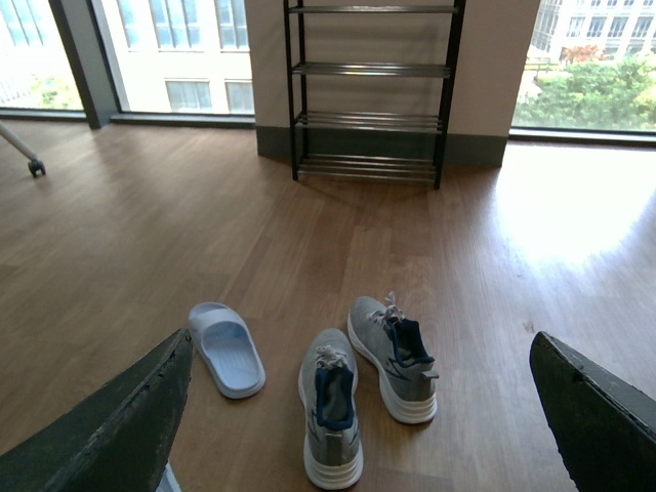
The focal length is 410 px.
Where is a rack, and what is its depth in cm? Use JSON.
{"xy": [305, 163], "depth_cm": 158.2}
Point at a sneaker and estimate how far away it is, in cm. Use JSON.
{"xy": [329, 371], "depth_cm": 52.5}
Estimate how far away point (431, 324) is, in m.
0.824
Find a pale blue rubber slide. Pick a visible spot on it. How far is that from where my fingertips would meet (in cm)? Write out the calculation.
Where the fingertips would meet: at (360, 342), depth ≈ 10.0 cm
Pale blue rubber slide: at (219, 332), depth ≈ 75.6 cm
Ahead = object depth - fingertip depth = 75.6 - 10.0 = 65.6 cm
Right of the fingertips ≈ -20.9 cm
Down from the fingertips ≈ 12.9 cm
Straight-line distance = sqrt(ahead^2 + right^2 + down^2) = sqrt(65.6^2 + (-20.9)^2 + 12.9^2) = 70.0 cm
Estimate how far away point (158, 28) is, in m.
1.843
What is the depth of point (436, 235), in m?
1.134
